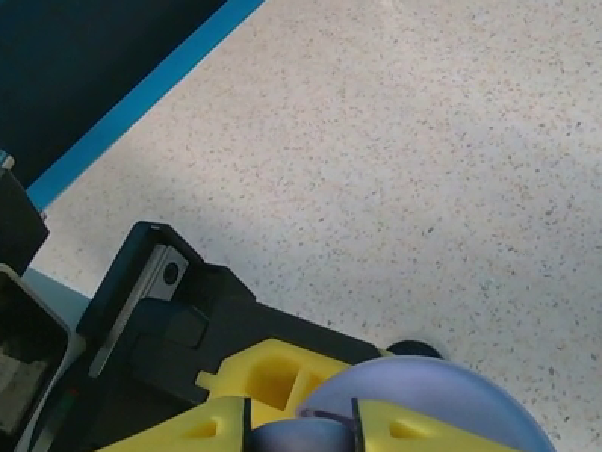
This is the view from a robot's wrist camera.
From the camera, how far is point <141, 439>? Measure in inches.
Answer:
around 3.0in
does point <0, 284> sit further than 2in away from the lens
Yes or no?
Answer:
yes
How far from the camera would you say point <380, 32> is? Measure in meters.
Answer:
around 0.614m
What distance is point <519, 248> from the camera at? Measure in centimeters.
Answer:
around 42.1cm
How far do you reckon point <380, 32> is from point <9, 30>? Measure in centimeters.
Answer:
around 40.4cm
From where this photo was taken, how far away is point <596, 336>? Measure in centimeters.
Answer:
around 36.9cm
